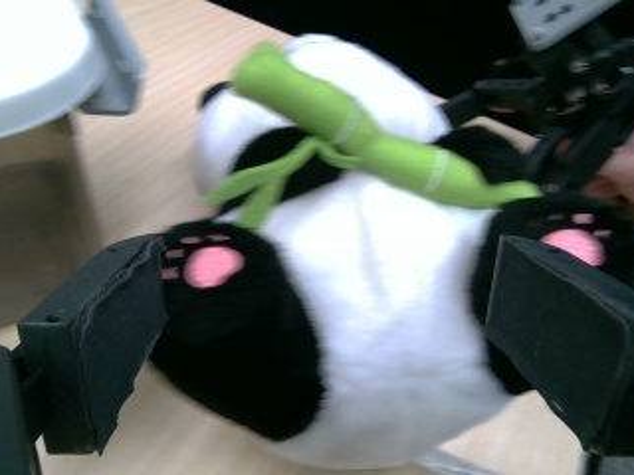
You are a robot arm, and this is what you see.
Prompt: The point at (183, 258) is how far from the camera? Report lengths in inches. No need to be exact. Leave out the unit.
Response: 5

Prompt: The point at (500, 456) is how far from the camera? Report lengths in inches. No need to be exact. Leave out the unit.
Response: 8

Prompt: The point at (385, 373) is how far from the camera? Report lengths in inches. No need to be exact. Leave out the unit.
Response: 5

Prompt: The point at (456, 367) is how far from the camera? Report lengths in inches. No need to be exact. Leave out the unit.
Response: 6

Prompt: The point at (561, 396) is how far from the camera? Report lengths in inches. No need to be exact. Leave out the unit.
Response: 3

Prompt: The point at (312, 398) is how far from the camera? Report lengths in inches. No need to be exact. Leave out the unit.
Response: 5

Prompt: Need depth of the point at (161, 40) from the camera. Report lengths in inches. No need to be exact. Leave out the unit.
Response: 16

